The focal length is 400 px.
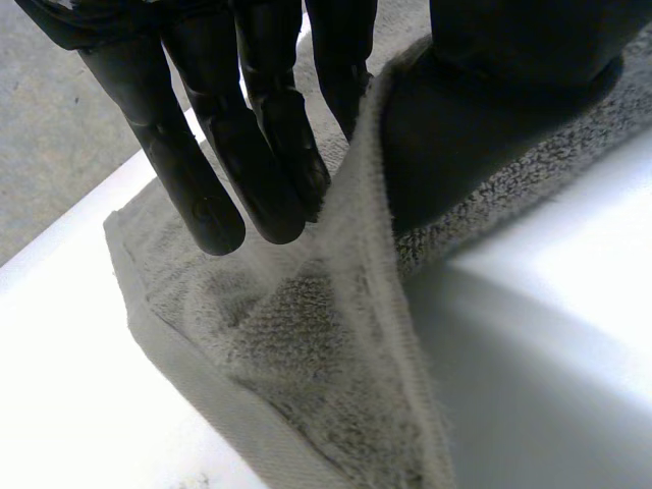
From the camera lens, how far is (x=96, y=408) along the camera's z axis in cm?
19.5

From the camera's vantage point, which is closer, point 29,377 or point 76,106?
point 29,377

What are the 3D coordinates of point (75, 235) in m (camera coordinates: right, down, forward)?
(-0.295, -0.014, 0.466)

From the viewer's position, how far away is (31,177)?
547 mm

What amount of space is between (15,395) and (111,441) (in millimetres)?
132

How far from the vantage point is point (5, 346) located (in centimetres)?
32.4

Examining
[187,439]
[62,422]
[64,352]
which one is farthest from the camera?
[64,352]

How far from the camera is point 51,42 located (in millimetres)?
516

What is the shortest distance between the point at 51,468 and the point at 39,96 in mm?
524

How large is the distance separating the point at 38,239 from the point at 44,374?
1.255ft

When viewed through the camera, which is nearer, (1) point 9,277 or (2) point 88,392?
(2) point 88,392

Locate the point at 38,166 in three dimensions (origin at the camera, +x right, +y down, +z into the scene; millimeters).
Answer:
(-399, -113, 547)

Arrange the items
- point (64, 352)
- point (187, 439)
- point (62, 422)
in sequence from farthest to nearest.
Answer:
point (64, 352)
point (62, 422)
point (187, 439)

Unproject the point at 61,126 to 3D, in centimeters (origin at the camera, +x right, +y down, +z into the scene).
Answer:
(-36.7, -16.8, 54.8)

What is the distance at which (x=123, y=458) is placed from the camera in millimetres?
160

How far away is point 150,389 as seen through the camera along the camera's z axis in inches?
7.16

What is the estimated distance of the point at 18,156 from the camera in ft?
1.746

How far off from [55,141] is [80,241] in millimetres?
211

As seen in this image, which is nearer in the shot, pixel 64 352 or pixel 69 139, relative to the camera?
pixel 64 352

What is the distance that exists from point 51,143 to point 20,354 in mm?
370

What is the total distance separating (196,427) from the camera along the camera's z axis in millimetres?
151

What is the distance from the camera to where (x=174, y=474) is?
0.141 meters

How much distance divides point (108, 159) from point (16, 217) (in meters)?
0.145
